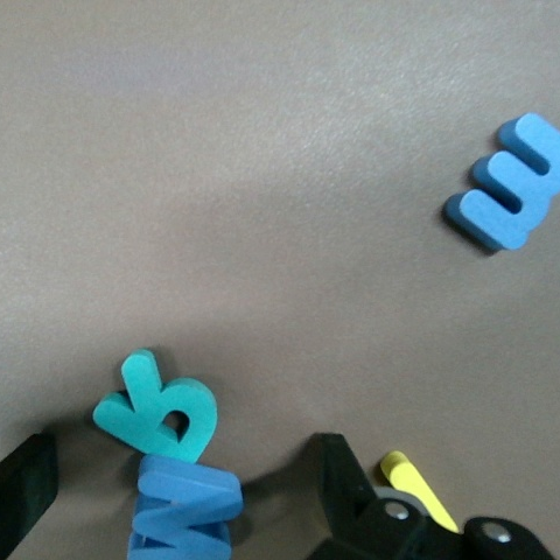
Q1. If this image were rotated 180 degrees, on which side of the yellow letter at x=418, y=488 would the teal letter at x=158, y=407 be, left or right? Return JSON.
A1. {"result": "right"}

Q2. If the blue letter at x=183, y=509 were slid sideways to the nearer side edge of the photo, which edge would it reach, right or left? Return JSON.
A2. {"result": "left"}

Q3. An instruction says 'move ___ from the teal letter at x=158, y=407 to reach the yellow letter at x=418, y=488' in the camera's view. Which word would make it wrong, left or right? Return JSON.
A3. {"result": "left"}

